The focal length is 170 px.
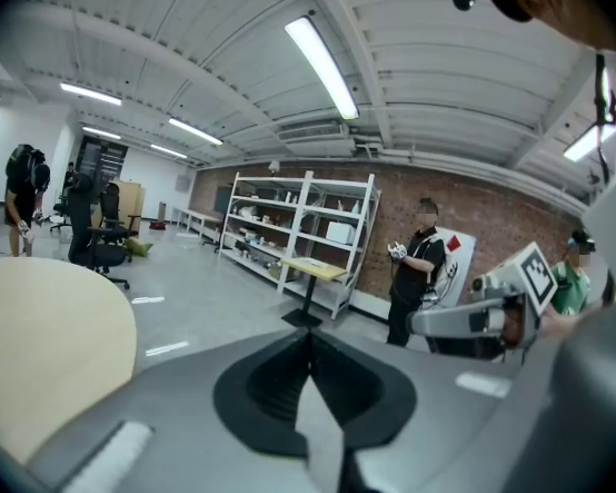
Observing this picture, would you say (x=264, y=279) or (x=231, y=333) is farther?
(x=264, y=279)

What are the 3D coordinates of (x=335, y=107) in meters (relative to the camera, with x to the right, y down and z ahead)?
(0.357, -1.786, 1.778)

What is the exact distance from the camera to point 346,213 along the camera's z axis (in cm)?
194.8

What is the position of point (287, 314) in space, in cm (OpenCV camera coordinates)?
(-23.6, 78.7, 186.3)

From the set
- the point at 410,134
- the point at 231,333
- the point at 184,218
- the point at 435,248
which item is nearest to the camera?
the point at 435,248

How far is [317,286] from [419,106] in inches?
107.35

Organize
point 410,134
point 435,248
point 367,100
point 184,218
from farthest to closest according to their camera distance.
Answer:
1. point 184,218
2. point 410,134
3. point 367,100
4. point 435,248

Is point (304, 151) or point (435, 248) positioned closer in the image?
point (435, 248)

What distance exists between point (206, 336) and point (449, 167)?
10.439ft

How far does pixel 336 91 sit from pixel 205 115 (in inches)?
103.62

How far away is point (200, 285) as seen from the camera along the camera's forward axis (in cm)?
191.5

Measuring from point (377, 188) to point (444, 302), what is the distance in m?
1.734

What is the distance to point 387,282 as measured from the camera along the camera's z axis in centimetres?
221.2

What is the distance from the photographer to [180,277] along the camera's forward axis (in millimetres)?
1910

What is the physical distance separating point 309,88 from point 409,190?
6.084 feet

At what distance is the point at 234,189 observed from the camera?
318.7 centimetres

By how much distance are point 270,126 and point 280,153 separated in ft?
3.270

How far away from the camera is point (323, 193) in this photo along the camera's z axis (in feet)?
8.891

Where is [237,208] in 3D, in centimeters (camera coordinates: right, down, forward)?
(-149.5, -80.1, 335.6)

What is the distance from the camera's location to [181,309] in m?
1.332

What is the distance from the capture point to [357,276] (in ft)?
7.809

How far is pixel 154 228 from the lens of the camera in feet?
12.252

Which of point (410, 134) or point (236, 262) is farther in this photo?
point (236, 262)
